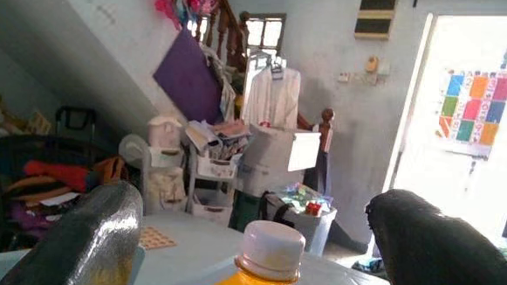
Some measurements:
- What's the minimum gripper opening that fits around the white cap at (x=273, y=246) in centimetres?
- A gripper closing on the white cap at (x=273, y=246) needs an opening of about 2.5 centimeters.
